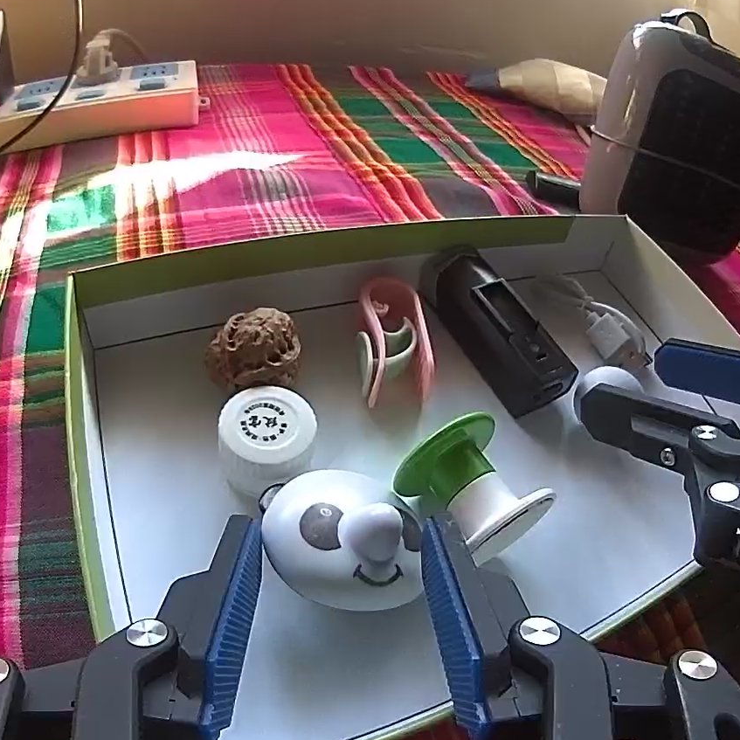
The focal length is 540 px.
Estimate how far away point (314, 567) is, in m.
0.11
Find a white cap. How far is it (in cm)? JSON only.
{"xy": [268, 426], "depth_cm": 14.4}
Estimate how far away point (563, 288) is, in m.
0.22
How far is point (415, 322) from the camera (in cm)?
18.2
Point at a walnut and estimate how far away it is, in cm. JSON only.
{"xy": [253, 348], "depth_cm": 15.1}
